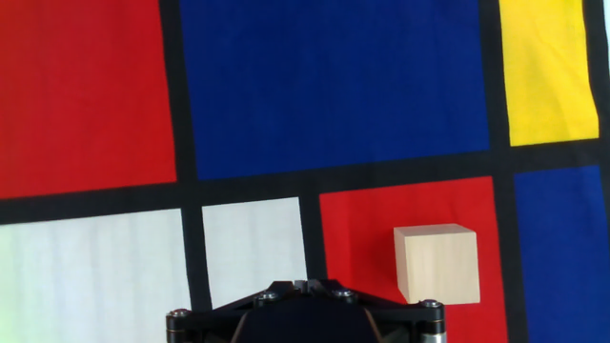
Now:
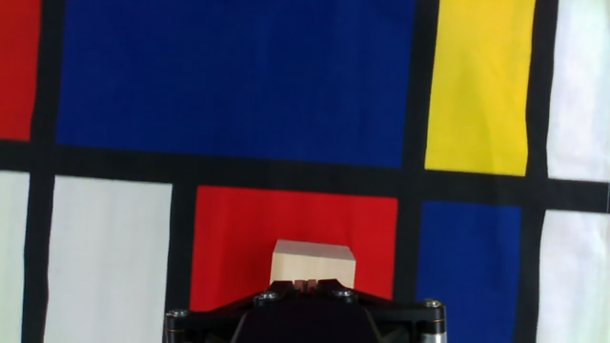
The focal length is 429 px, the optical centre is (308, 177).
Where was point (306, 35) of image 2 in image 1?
[388, 51]
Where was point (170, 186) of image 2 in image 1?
[296, 198]
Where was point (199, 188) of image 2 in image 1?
[321, 196]
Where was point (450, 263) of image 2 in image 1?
[546, 223]
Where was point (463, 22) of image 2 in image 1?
[522, 14]
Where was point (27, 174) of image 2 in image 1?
[178, 210]
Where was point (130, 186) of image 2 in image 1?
[264, 204]
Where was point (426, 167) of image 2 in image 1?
[511, 144]
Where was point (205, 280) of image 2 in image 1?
[339, 272]
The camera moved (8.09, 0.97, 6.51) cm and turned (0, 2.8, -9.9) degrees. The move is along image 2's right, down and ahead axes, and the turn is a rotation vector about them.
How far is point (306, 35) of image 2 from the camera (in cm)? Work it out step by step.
Match in image 1: (388, 51)
Lens distortion: small
Corrected for the turn = (388, 51) rotated by (0, -2.8, 9.9) degrees = (387, 66)
Disparity in x = 387 − 306 = 81 px
Pixels from centre = 387 − 308 = 79 px
Depth = (focal length × move right − pixels from centre × move ahead) / disparity = (429 × 8.09 − 79 × 6.51) / 81 = (3470.61 − 514.29) / 81 = 2956.32 / 81 = 36.5 cm
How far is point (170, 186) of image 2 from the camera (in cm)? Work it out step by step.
Match in image 1: (296, 198)
Lens distortion: small
Corrected for the turn = (296, 198) rotated by (0, -2.8, 9.9) degrees = (272, 194)
Disparity in x = 272 − 170 = 102 px
Pixels from centre = 272 − 308 = -36 px
Depth = (focal length × move right − pixels from centre × move ahead) / disparity = (429 × 8.09 − (-36) × 6.51) / 102 = (3470.61 − (-234.36)) / 102 = 3704.97 / 102 = 36.3 cm
